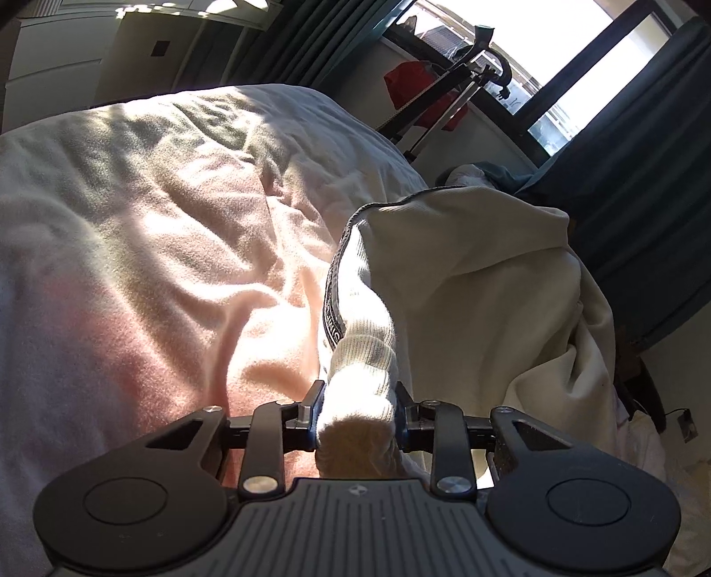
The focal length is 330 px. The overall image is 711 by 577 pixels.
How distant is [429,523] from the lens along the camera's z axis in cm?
5.0

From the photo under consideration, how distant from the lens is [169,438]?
0.247ft

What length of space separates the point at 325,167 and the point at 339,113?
8.67 inches

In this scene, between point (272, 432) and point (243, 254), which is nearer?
point (272, 432)

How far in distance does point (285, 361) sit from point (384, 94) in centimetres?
159.3

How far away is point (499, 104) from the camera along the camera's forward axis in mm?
1313

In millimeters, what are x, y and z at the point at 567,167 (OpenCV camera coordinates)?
(918, -640, 1165)

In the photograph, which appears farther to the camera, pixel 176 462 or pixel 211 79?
pixel 211 79

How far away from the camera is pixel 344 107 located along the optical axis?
56.53 inches

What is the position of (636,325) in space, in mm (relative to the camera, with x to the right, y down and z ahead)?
(1700, 82, 1525)

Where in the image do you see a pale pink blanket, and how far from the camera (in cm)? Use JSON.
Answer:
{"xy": [155, 231], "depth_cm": 18.0}

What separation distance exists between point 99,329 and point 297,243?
0.173 metres

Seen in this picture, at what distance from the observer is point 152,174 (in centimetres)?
20.4

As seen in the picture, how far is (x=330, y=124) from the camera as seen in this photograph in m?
0.455

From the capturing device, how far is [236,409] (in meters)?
0.153

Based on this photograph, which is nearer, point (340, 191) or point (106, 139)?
point (106, 139)

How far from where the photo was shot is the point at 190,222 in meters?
0.206

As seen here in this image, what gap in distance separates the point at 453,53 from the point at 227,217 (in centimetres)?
167.7

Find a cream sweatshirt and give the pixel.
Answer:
(480, 284)
